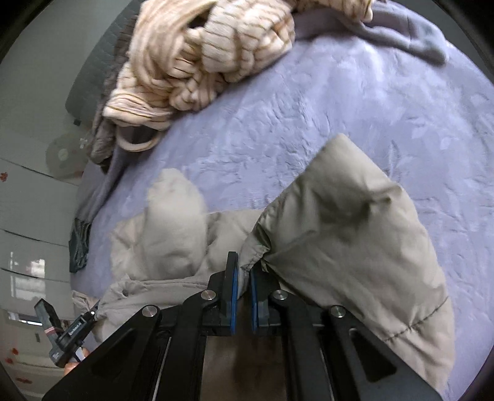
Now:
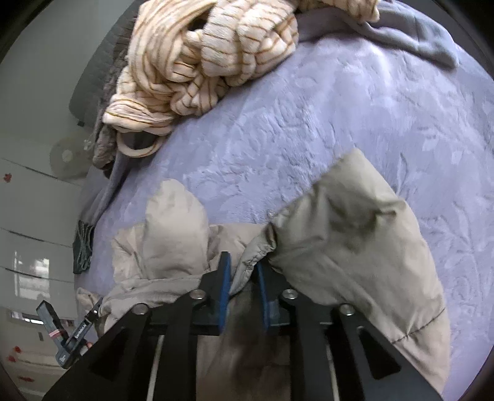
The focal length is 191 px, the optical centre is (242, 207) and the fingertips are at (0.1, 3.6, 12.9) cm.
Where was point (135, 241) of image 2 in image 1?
[134, 232]
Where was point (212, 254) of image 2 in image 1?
[211, 240]
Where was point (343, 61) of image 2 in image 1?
[337, 58]
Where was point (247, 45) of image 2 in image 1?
[246, 42]
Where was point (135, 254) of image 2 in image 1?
[134, 244]
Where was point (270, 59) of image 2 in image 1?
[267, 55]
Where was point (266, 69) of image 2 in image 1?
[264, 66]
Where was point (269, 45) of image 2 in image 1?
[267, 43]
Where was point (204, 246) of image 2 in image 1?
[205, 230]
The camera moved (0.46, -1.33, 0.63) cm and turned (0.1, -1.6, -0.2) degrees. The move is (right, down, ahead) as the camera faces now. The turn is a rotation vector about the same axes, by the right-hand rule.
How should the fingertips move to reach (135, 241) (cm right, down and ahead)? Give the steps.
In image 1: (134, 232)
Lens distortion: too large to triangulate
Depth by eye ~ 24.4 cm
Right of the camera ~ -15.7 cm
Down from the camera ~ 5.0 cm
Offset = (right, down, depth) - fingertips = (-15.7, 5.0, 24.4) - (0.1, 3.6, 12.9) = (-15.8, 1.4, 11.5) cm
Would the fingertips close on that exact spot? no
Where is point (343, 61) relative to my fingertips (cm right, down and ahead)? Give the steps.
In image 1: (337, 58)
Lens distortion: too large to triangulate
Depth by eye ~ 14.6 cm
Right of the camera ~ 11.6 cm
Down from the camera ~ -16.8 cm
Offset = (right, down, depth) - fingertips = (11.6, -16.8, 14.6) - (0.1, 3.6, 12.9) = (11.5, -20.4, 1.7) cm
Would the fingertips close on that exact spot? no
